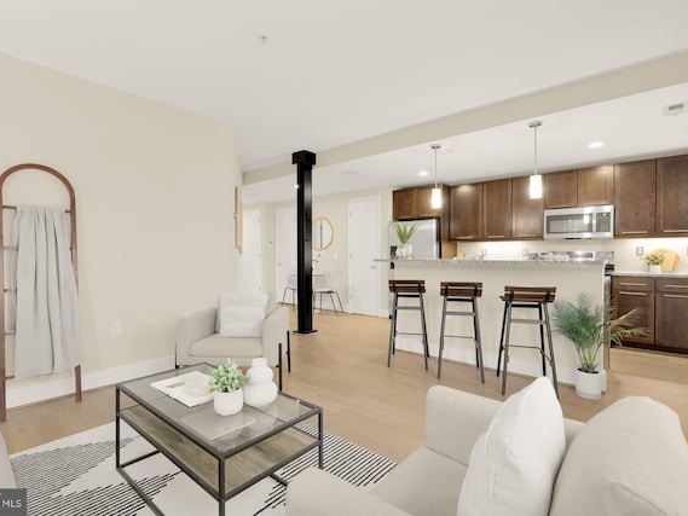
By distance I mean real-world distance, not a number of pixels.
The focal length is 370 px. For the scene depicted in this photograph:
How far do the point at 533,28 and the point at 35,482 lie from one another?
12.4 ft

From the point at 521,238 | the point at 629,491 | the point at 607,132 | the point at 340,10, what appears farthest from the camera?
the point at 521,238

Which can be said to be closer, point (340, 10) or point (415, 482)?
point (415, 482)

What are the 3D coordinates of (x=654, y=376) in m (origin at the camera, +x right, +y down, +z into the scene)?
(2.94, 1.13, 3.63)

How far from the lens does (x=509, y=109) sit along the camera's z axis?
345 cm

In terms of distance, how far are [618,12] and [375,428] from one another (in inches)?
115

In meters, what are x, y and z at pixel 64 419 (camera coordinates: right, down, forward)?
(-1.90, 1.10, 2.43)

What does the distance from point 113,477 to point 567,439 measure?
204 centimetres

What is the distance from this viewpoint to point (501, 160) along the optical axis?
189 inches

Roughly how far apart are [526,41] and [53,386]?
4.25 meters

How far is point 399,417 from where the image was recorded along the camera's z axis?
2583mm

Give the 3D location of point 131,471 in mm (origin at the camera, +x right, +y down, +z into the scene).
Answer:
(-1101, 1106, 1867)

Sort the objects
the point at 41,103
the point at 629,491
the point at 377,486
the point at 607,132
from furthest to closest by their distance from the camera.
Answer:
the point at 607,132 > the point at 41,103 > the point at 377,486 > the point at 629,491

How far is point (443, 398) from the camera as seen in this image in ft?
4.70

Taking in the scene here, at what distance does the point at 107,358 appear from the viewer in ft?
10.1

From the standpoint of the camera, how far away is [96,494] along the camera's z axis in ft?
5.54

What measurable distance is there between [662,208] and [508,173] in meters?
1.83

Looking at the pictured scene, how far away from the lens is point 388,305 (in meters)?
6.51

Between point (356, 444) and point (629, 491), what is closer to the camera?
point (629, 491)

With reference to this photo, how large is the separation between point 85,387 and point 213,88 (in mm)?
2703

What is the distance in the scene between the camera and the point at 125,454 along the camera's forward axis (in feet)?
6.64

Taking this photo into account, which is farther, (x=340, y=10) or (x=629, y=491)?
(x=340, y=10)

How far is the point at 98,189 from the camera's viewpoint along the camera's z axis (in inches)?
119
